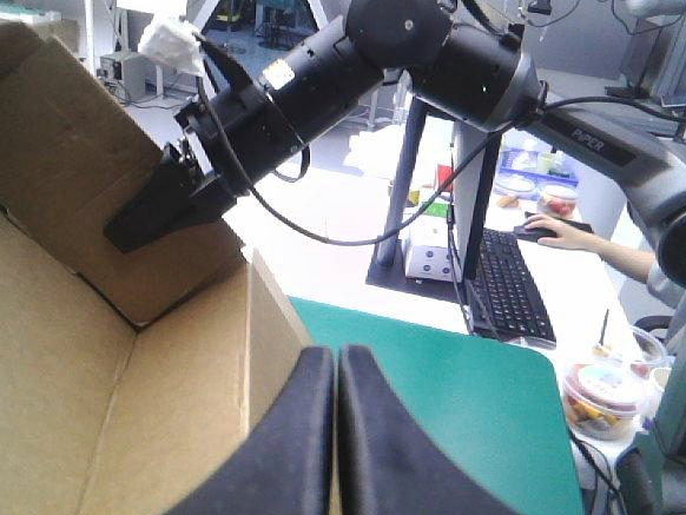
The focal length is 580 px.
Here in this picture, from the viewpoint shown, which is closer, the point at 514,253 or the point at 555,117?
the point at 555,117

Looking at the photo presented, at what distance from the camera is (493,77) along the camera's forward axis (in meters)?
0.36

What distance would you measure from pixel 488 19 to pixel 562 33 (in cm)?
237.5

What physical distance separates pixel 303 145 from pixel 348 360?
0.922 ft

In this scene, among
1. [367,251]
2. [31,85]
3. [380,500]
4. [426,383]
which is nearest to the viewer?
[380,500]

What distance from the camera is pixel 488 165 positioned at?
0.79 meters

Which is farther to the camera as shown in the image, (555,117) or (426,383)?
(426,383)

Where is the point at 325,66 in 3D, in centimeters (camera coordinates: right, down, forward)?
(-1.0, -11.7, 35.4)

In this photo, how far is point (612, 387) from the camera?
2.423 ft

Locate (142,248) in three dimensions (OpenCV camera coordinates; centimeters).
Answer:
(-12.9, -0.6, 37.4)

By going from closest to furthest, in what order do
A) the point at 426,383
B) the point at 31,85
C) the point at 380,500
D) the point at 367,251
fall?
the point at 380,500 < the point at 31,85 < the point at 426,383 < the point at 367,251

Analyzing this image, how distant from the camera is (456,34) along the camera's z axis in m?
0.35

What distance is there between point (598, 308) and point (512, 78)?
750 millimetres

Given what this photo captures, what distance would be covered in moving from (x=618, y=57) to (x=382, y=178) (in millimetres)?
1608

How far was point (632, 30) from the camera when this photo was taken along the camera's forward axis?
93.97 inches

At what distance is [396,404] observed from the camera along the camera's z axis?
0.303ft

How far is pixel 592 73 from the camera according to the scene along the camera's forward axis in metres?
2.49

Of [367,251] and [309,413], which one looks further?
[367,251]

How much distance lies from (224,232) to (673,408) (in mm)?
393

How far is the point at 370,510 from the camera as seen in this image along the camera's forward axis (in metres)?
0.07

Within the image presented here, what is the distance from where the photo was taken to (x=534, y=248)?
119.2 cm

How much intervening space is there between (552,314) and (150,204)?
0.78m

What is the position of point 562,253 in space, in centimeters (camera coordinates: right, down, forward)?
(44.1, -0.8, 118.4)
